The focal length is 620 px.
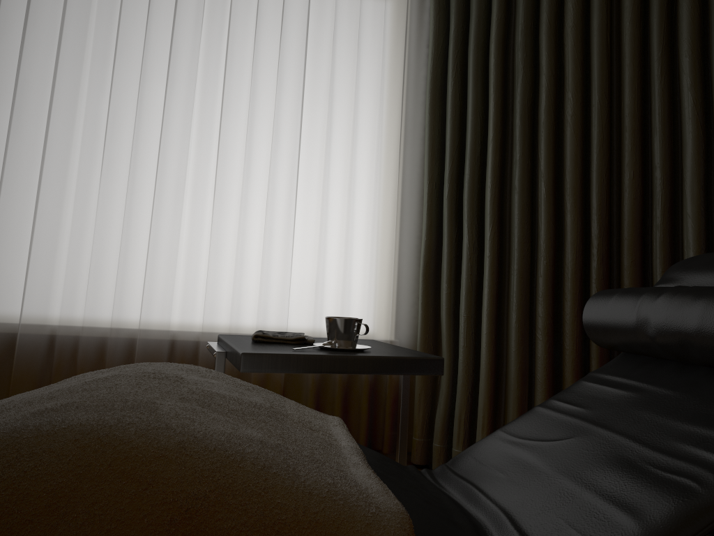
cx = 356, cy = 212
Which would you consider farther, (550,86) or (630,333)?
(550,86)

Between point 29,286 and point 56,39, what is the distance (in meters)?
0.99

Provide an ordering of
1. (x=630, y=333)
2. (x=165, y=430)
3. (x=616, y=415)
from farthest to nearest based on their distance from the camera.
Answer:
(x=630, y=333) → (x=616, y=415) → (x=165, y=430)

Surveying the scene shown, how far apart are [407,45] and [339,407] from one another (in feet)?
5.10

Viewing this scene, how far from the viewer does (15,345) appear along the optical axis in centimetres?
233

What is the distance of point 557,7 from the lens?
2343 millimetres

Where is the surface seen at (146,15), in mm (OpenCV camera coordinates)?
(-873, -816, 2548)

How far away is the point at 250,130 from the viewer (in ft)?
8.30

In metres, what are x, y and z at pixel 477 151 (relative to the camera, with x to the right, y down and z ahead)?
(0.47, -0.24, 2.42)

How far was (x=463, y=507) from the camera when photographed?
1035 mm

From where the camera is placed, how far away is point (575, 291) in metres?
2.14

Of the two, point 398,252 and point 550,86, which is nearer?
point 550,86

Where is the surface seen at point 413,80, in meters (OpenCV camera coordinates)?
(0.25, -0.58, 2.69)

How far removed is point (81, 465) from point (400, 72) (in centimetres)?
231

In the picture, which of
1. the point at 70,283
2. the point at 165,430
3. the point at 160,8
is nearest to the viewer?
the point at 165,430

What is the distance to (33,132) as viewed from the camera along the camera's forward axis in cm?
242

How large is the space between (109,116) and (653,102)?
2031 mm

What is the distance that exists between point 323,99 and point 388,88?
0.29m

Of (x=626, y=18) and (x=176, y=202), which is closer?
(x=626, y=18)

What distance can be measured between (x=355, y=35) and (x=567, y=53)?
904 millimetres

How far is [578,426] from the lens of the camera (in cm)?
111

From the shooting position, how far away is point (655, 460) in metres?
0.90

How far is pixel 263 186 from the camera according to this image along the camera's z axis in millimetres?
2548
